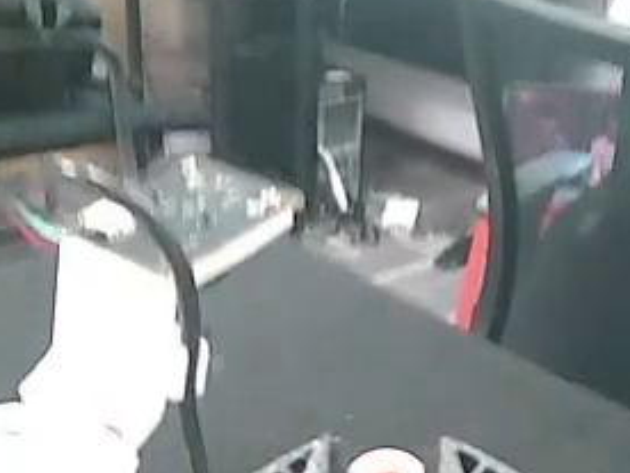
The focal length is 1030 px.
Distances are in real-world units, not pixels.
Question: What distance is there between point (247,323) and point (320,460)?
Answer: I get 49.7cm.

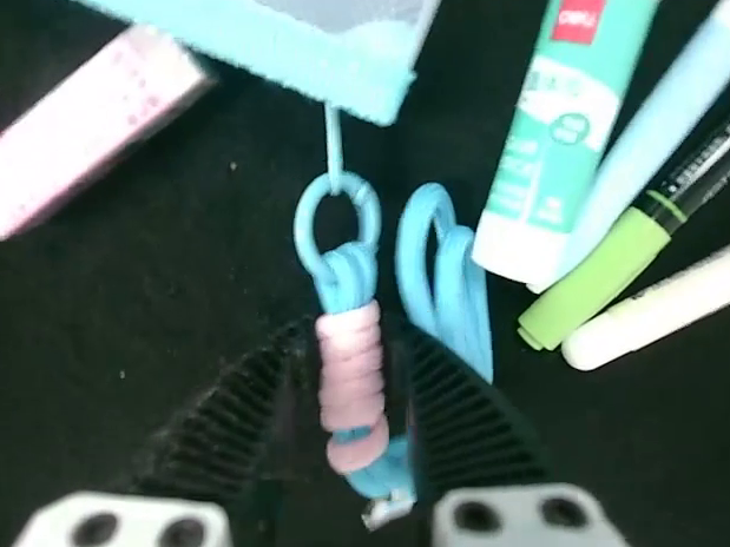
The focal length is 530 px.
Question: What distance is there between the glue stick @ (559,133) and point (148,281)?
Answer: I get 10.5cm.

